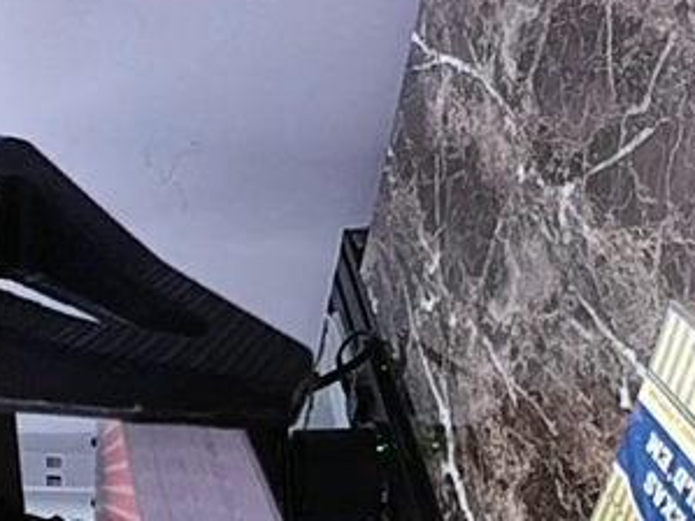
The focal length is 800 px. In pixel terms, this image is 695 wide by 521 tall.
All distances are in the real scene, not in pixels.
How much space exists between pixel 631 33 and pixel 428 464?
0.918ft

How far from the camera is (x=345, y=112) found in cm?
58.4

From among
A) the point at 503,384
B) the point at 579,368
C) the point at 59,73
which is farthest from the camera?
the point at 59,73

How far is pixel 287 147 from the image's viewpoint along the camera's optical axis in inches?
23.38

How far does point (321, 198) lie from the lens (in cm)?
62.7

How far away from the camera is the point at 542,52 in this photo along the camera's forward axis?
33.7 centimetres

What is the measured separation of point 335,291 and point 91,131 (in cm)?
24.5

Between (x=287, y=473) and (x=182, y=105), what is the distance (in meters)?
0.27

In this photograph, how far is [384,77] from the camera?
57.3cm

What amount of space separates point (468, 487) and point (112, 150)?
35.0cm

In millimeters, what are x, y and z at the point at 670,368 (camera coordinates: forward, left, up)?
(216, -93, -30)

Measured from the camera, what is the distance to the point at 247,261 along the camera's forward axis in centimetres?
65.1

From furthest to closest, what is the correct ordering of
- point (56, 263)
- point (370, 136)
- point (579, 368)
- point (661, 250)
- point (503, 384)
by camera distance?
point (370, 136)
point (503, 384)
point (579, 368)
point (661, 250)
point (56, 263)

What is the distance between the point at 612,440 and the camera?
0.908 ft

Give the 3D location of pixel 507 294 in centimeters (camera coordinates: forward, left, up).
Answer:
(36.7, -7.5, -1.5)

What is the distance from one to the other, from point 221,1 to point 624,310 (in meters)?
0.36

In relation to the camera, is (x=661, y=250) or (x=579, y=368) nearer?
(x=661, y=250)

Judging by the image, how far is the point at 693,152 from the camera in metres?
0.24

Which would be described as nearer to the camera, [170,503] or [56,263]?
[170,503]

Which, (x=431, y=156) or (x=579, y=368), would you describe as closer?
(x=579, y=368)

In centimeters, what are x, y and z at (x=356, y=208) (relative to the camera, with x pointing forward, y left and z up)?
(64.0, -0.7, 4.2)

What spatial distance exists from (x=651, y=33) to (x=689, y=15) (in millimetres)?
22

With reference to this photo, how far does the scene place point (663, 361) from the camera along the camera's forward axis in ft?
0.72
